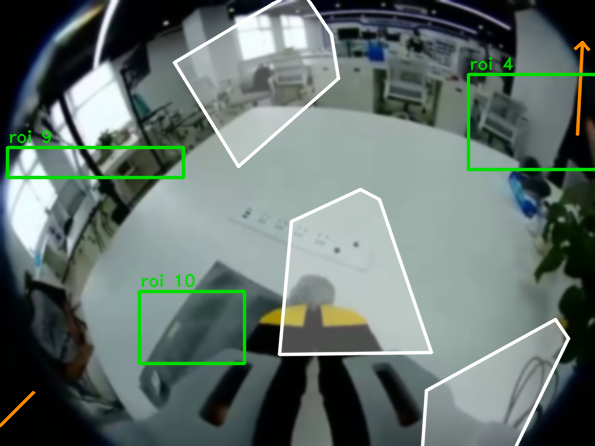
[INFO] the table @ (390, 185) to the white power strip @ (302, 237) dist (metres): 0.226
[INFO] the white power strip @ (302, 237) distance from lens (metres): 0.348
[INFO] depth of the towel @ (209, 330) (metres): 0.250
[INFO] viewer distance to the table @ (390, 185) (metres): 0.403
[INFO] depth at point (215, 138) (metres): 0.704
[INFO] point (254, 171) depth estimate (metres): 0.498
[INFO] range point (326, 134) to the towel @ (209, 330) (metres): 0.595
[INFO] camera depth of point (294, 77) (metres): 2.110
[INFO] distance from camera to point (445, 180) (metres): 0.394
